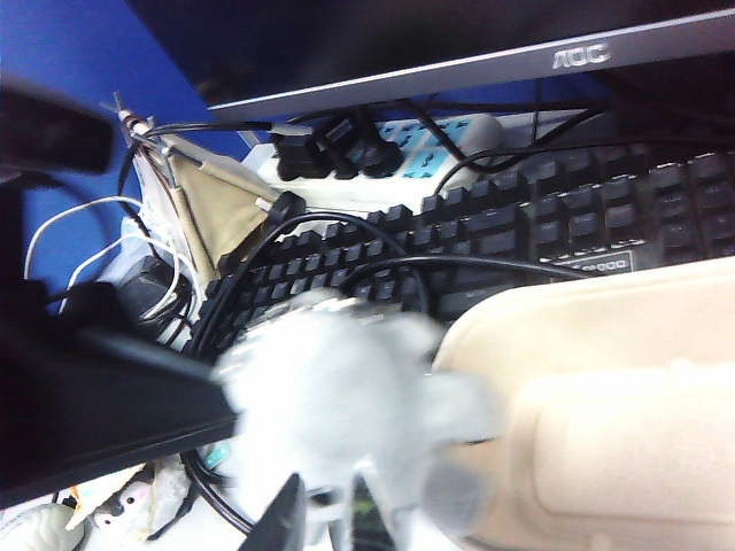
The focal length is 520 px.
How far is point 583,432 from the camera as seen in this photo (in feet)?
0.762

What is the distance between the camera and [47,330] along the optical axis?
163mm

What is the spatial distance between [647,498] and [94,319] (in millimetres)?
218

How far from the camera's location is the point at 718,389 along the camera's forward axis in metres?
0.214

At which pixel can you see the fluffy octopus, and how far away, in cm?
[346,414], 15.0 cm

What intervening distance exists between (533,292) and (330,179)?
11.93 inches

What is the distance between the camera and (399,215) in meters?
0.379

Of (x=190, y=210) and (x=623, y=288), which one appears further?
(x=190, y=210)

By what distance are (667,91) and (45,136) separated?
1.008 ft

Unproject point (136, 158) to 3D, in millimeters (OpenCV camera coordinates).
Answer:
(-242, -117, 534)

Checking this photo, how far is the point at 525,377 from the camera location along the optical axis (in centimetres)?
25.1

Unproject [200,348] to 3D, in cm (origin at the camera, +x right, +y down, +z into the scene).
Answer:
(-13.3, 5.7, 40.0)

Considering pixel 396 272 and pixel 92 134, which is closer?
pixel 92 134

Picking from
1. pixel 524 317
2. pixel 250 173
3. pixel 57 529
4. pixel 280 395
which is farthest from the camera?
pixel 250 173

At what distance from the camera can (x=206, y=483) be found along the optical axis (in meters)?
0.348

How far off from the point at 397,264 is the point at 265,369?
202mm

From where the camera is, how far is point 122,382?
156 mm

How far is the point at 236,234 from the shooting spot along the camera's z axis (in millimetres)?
501
